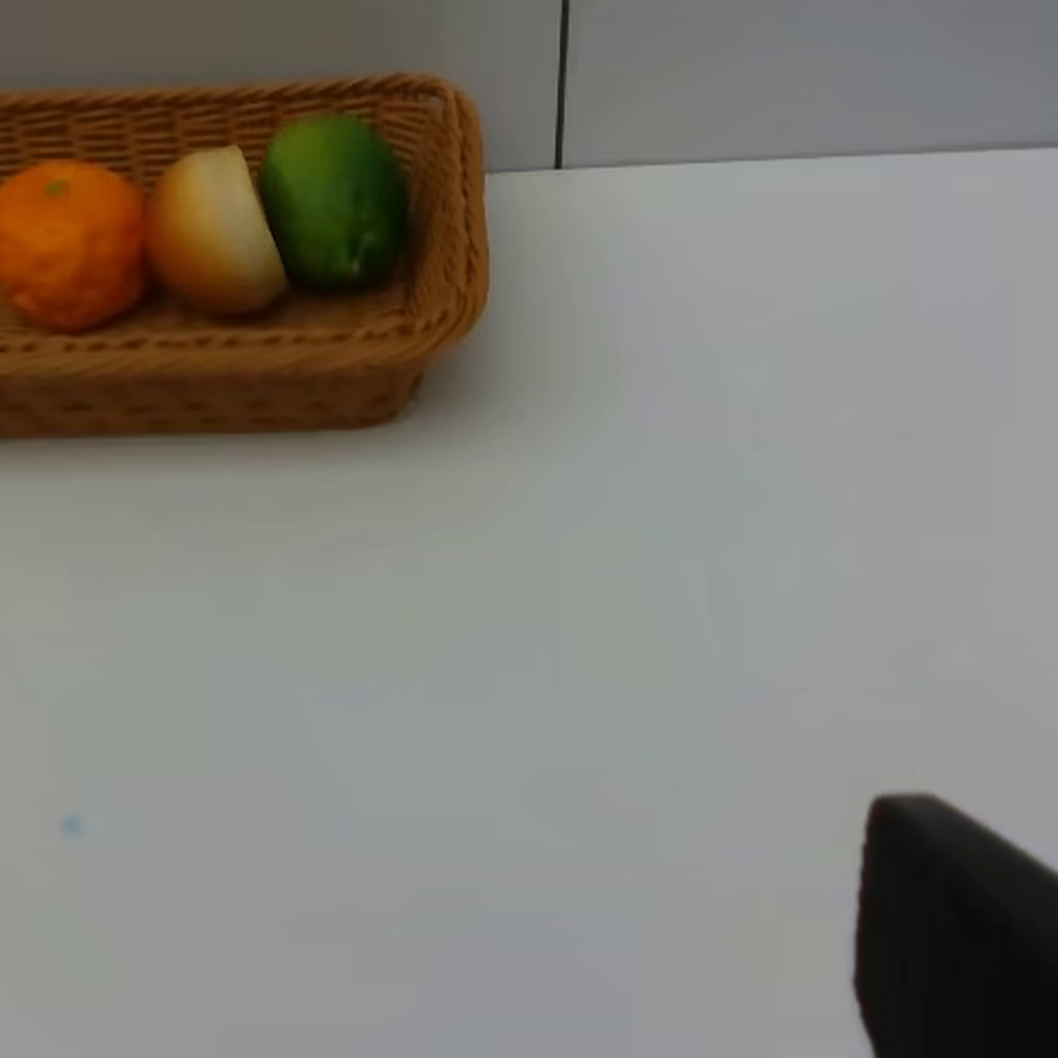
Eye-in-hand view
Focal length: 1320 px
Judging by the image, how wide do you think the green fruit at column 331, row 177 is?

2.3 inches.

